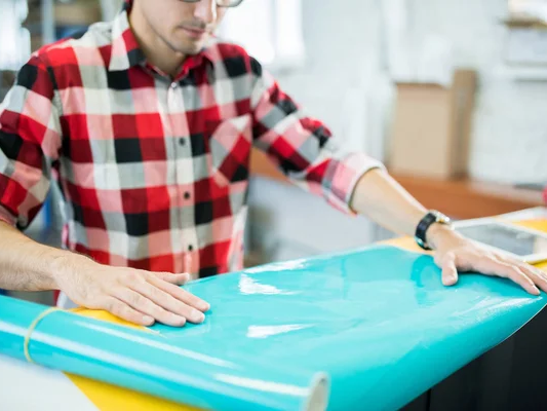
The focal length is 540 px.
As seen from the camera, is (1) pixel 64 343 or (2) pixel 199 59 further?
(2) pixel 199 59

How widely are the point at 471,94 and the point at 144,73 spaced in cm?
150

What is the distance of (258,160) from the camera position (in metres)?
3.14

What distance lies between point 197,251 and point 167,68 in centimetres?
44

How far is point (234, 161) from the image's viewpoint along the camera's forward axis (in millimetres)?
1393

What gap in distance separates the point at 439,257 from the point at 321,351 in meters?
0.45

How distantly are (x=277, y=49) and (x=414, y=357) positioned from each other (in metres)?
2.89

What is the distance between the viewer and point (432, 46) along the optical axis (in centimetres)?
238

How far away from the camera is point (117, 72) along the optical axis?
3.98ft

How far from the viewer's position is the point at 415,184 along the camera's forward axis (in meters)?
2.19

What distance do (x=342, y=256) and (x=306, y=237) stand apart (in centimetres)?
218

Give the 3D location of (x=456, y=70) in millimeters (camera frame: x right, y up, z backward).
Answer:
(730, 539, -2159)

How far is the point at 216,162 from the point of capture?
4.47 ft

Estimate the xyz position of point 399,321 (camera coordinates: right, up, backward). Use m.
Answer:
(0.17, -0.16, -0.73)

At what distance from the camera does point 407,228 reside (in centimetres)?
118

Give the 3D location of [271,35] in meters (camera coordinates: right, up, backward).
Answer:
(-0.01, 1.05, -3.36)

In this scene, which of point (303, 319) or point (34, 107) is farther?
point (34, 107)

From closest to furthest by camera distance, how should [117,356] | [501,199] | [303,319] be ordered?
[117,356] → [303,319] → [501,199]

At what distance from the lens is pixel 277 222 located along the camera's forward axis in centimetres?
343

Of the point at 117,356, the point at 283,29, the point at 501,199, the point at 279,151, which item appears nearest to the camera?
the point at 117,356

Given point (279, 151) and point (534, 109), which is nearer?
point (279, 151)

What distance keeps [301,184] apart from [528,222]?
573mm

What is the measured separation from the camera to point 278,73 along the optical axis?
3.33m
